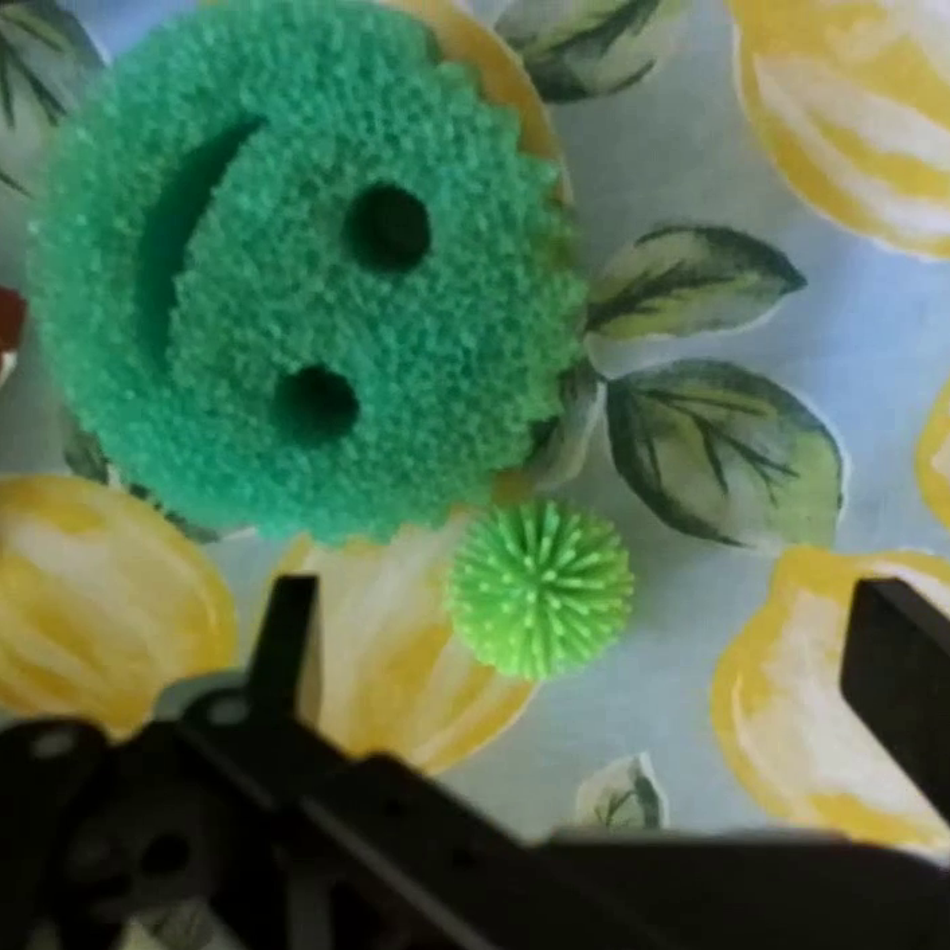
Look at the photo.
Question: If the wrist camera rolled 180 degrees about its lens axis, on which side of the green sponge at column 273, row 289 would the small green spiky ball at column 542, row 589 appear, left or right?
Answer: Left

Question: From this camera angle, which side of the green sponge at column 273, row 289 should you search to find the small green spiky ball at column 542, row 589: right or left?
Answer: Right

